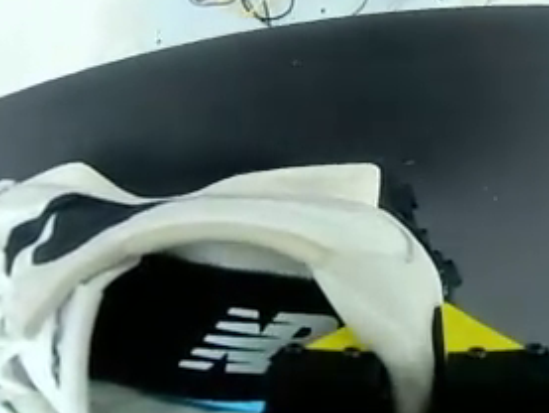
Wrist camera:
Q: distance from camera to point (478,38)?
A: The depth is 9.1 in.
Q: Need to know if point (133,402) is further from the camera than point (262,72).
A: No
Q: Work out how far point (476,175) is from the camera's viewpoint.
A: Maybe 9.5 in.
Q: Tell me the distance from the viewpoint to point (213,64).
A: Roughly 10.8 in from the viewpoint.
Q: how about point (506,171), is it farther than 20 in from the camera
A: No
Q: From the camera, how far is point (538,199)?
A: It's about 9.2 in away.
